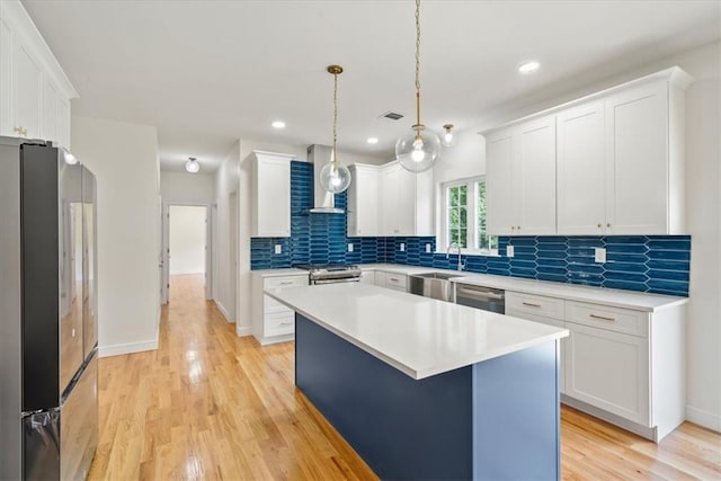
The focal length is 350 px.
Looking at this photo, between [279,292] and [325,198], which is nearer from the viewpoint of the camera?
[279,292]

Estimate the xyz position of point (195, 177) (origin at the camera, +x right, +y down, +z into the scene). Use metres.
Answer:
(-3.56, -1.36, 7.62)

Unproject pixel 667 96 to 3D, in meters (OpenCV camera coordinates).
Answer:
(2.04, -0.96, 2.35)

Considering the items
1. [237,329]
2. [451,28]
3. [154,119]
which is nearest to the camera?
[451,28]

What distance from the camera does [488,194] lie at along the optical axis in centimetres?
361

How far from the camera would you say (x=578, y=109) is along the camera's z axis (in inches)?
111

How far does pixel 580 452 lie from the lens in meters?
2.18

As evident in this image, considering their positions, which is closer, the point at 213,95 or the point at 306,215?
the point at 213,95

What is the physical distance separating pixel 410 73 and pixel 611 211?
6.12 ft

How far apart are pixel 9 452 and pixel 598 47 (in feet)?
12.7

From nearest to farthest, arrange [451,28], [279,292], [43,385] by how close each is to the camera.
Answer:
[43,385]
[451,28]
[279,292]

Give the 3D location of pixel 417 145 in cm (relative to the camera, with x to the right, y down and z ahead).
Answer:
(32, -53, 197)

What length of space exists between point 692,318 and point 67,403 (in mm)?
3750

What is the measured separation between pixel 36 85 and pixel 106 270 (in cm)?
221

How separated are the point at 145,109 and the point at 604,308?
443 centimetres

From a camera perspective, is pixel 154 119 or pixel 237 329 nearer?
pixel 154 119

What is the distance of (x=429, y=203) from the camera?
480 centimetres

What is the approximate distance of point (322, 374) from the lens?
8.76 feet

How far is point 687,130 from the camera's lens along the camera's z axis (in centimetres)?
248

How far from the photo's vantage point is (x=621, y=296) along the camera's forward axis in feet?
8.37

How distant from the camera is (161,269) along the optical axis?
6562mm

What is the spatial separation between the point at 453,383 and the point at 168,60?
286 cm

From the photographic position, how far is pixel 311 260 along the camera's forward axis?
5234 mm
